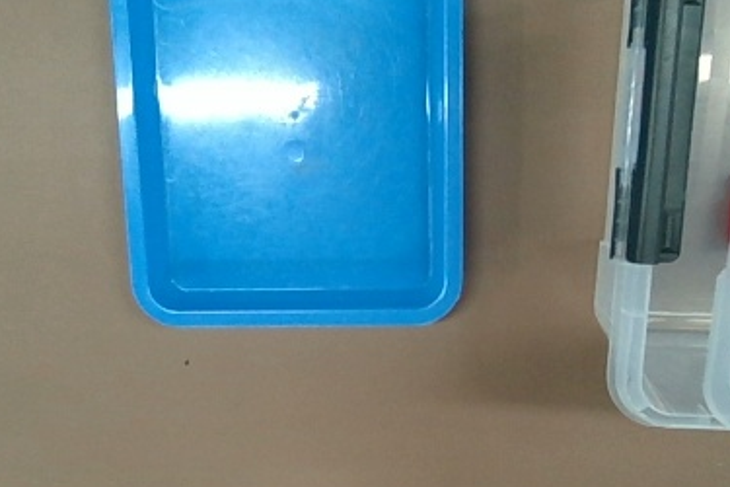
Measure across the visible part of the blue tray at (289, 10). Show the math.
Physical size ≈ 26.2 cm
Opposite edges: (117, 100), (460, 100)
Size in pixels = 460 - 117 = 343 px
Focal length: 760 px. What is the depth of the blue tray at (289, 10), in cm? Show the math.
Distance = focal length · physical size / size in pixels = 760 · 26.2 / 343 = 58.1 cm
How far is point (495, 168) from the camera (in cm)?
60.5
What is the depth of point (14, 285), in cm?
63.5
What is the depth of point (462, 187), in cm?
58.1
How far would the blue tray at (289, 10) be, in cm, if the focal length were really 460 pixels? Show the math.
Distance = focal length · physical size / size in pixels = 460 · 26.2 / 343 = 35.1 cm
